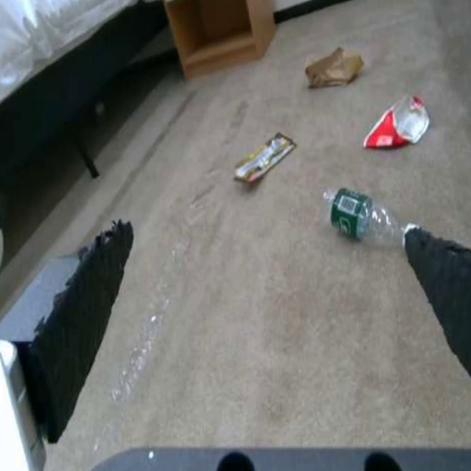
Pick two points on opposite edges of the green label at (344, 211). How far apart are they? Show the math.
Real size: about 5.0 cm
Endpoints: (332, 207), (359, 216)
Apparent size = sqrt((359 - 332)^2 + (216 - 207)^2) = 28 px
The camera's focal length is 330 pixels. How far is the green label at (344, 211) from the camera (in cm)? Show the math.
Depth = focal length * real size / apparent size = 330 * 5.0 / 28 = 58.9 cm
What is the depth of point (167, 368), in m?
0.57
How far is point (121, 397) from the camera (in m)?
0.56
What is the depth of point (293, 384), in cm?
47.9
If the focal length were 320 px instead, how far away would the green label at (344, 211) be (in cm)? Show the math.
Depth = focal length * real size / apparent size = 320 * 5.0 / 28 = 57.1 cm
